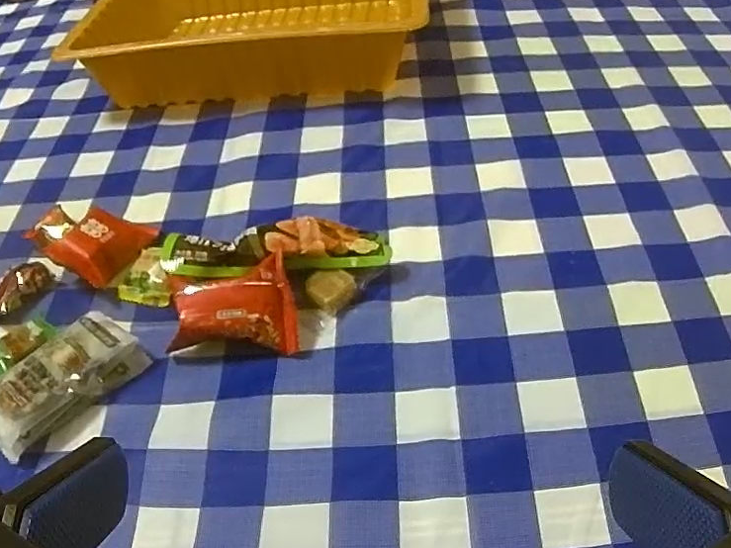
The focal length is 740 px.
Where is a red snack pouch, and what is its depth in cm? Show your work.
Pixel: (247, 309)
Endpoints: (173, 301), (294, 304)
Size in pixels = √((294 − 173)² + (304 − 301)²) = 121 px
True size ≈ 5.8 cm
Depth = focal length × true size / size in pixels = 740 × 5.8 / 121 = 35.5 cm
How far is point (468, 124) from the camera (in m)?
0.49
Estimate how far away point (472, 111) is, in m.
0.50
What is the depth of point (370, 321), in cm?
36.4
